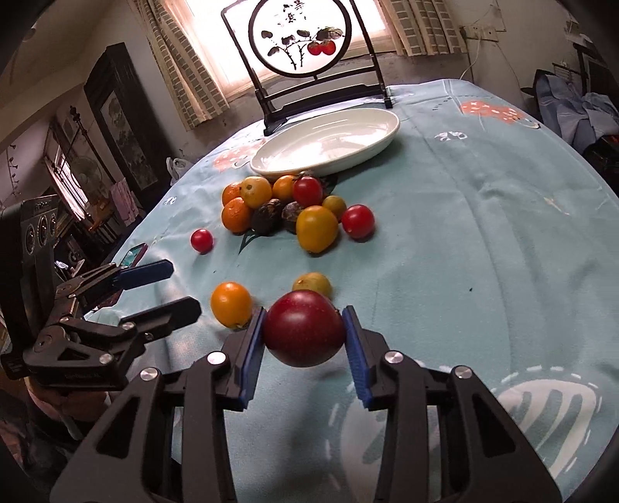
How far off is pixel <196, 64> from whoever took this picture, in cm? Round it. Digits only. 93
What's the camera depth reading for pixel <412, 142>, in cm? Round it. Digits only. 30
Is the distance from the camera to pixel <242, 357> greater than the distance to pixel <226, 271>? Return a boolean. False
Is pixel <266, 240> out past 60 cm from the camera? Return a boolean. False
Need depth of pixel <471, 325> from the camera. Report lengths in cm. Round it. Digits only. 11
